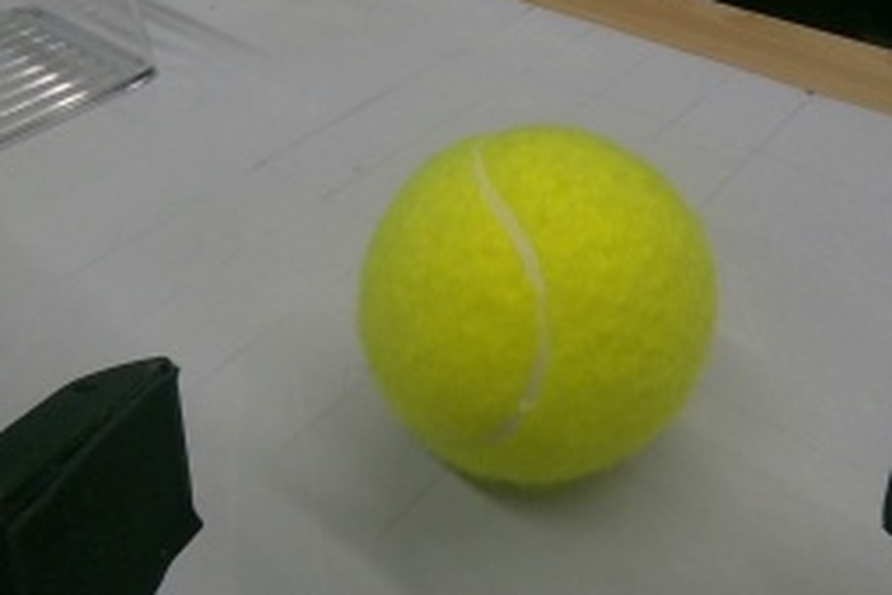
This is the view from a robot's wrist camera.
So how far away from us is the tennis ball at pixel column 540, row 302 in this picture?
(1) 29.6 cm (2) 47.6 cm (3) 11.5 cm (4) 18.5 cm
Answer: (3) 11.5 cm
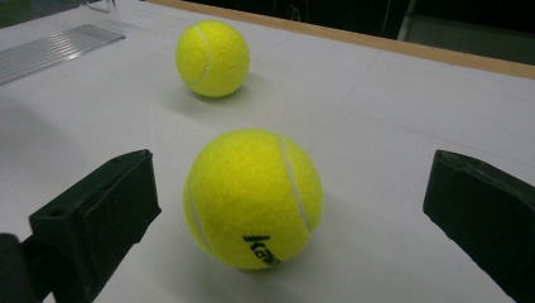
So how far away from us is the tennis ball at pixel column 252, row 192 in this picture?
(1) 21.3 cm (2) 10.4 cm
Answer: (2) 10.4 cm
